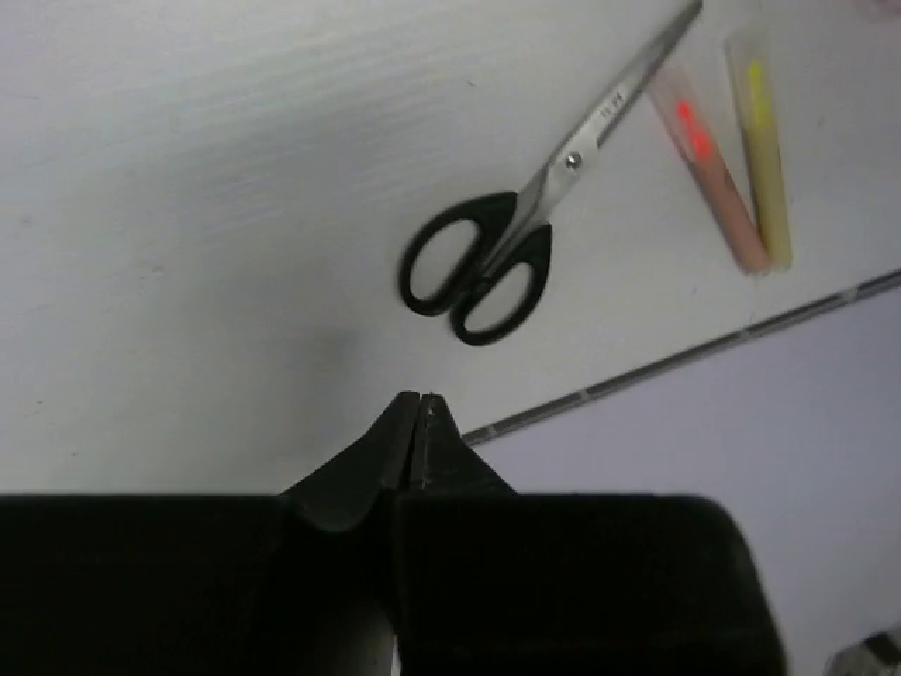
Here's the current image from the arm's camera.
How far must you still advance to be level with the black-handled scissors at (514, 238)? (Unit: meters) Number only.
0.096
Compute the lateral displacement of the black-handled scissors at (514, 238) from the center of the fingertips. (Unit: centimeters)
right 3.5
